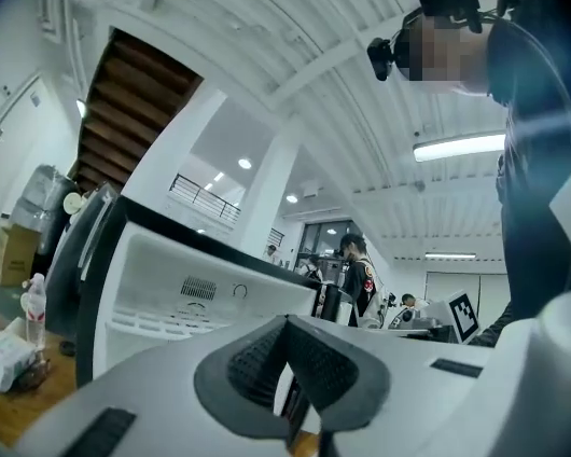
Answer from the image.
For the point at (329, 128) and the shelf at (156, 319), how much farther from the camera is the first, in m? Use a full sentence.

The depth gap between the shelf at (156, 319) and the farther point at (329, 128) is 1.47 m.

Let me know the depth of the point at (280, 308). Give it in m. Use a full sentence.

From where the picture was taken, the point at (280, 308) is about 0.41 m away.

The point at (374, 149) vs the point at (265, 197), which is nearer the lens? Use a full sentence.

When the point at (374, 149) and the point at (265, 197) are compared by distance to the camera, the closer is the point at (265, 197).

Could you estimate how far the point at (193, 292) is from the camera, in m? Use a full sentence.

The picture puts the point at (193, 292) at a depth of 0.36 m.

